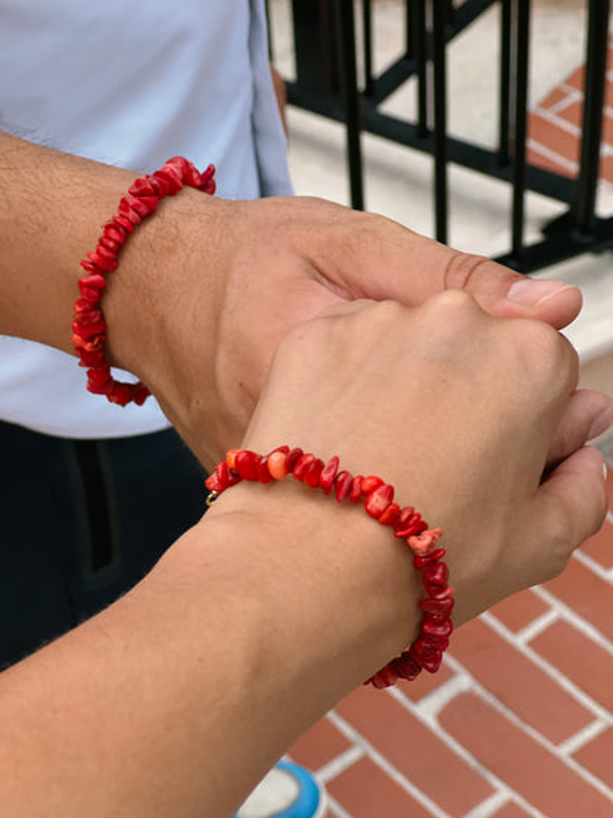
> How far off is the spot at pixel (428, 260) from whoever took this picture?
~466 mm
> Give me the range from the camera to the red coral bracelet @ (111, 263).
~476 mm
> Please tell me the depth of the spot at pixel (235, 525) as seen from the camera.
~407 mm
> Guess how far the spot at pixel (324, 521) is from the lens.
~409 mm
